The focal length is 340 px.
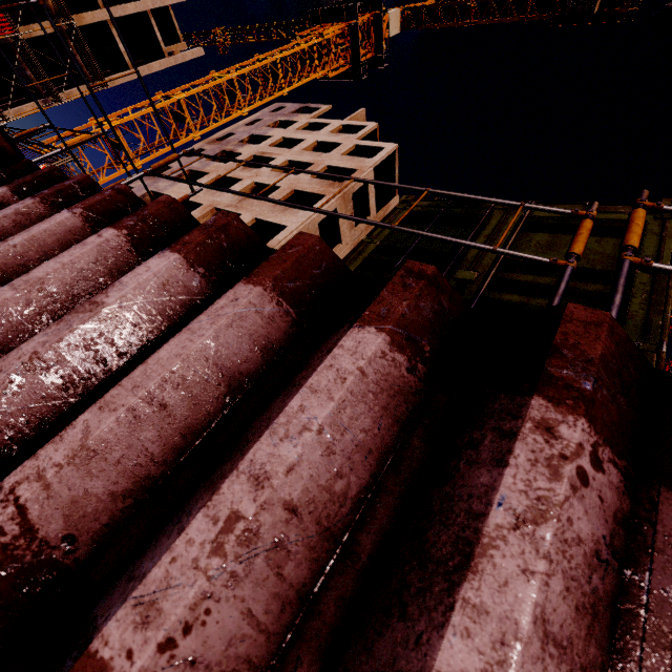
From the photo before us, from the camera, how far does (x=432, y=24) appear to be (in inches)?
1501

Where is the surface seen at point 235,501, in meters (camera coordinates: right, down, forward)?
(-0.22, 0.36, 0.72)

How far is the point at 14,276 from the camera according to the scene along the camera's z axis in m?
1.71

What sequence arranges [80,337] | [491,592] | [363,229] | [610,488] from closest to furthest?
1. [491,592]
2. [610,488]
3. [80,337]
4. [363,229]

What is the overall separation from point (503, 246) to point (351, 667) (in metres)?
3.03

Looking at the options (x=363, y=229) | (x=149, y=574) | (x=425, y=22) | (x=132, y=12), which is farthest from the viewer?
(x=425, y=22)

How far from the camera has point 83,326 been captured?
122 cm

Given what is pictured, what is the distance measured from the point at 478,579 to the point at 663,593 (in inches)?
15.3

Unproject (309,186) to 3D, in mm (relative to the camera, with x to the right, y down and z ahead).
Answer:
(-1865, -10423, 23406)

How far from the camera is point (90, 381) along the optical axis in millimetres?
1190

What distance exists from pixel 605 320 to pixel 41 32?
131 ft

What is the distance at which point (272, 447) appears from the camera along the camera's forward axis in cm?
79

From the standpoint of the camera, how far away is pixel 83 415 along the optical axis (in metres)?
0.94

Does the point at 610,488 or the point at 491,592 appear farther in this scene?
the point at 610,488

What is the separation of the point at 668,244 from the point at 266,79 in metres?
35.7

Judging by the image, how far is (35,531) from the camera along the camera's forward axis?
2.60ft

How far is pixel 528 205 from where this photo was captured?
2039mm

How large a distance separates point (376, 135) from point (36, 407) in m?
35.1

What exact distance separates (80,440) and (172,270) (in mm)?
763

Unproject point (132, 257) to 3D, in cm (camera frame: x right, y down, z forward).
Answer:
(-101, -39, 167)

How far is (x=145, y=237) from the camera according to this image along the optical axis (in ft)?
5.65

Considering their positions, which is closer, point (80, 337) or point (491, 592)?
point (491, 592)

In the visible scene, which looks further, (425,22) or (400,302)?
(425,22)
